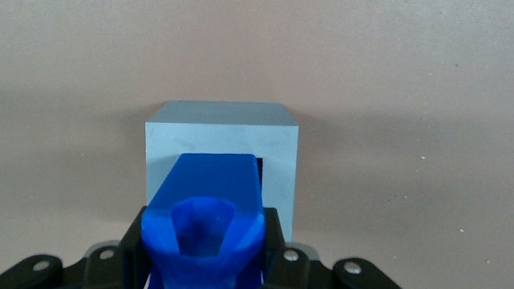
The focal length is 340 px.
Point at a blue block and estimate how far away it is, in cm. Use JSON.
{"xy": [202, 224], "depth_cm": 13.8}
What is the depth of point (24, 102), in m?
0.28
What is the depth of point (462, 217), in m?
0.30
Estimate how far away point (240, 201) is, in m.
0.14
